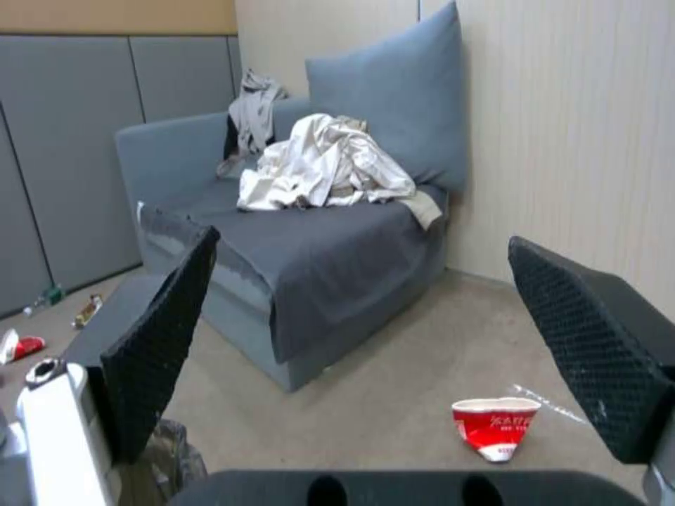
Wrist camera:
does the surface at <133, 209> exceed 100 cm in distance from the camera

Yes

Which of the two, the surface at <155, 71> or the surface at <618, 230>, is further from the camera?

The surface at <155, 71>

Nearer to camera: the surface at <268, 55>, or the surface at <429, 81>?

The surface at <429, 81>

